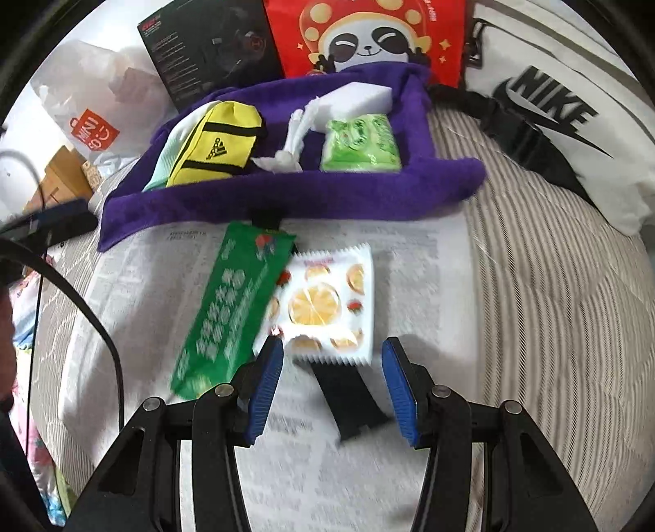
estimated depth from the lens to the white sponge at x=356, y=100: 18.7 centimeters
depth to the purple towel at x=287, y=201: 16.0 centimeters
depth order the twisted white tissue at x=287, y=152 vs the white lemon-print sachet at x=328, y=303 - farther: the twisted white tissue
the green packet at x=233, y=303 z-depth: 14.3 centimeters
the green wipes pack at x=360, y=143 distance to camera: 15.0 centimeters
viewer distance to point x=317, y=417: 11.4 centimeters
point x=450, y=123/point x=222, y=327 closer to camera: point x=222, y=327
